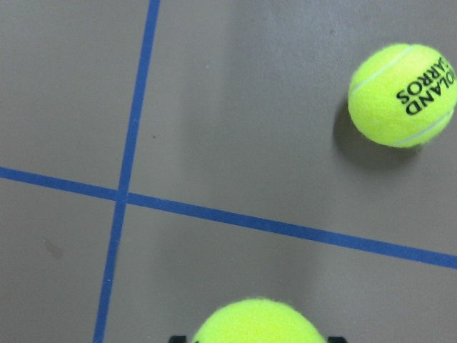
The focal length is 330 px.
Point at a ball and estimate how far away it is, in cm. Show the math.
Pixel: (402, 96)
Edge pixels: (402, 43), (402, 147)
Apparent size = 147 - 43 = 104 px
Actual size ≈ 6.9 cm
Depth = focal length · actual size / apparent size = 330 · 6.9 / 104 = 21.9 cm
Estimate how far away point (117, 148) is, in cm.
29.9
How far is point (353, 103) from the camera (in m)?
0.232
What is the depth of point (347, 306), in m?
0.270
